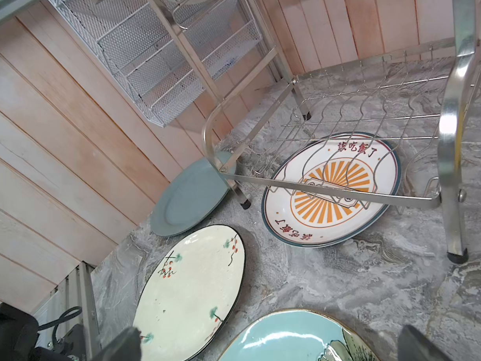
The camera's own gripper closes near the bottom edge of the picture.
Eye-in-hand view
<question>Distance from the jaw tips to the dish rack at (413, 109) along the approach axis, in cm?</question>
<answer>37.3 cm.</answer>
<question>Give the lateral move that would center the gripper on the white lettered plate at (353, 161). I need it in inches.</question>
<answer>4.9 in right.</answer>
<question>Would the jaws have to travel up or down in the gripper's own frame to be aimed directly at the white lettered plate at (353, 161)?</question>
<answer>Down.</answer>
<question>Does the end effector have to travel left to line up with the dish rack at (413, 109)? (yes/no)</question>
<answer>No.</answer>
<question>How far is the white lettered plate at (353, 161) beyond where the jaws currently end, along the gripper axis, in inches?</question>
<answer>12.9 in.</answer>
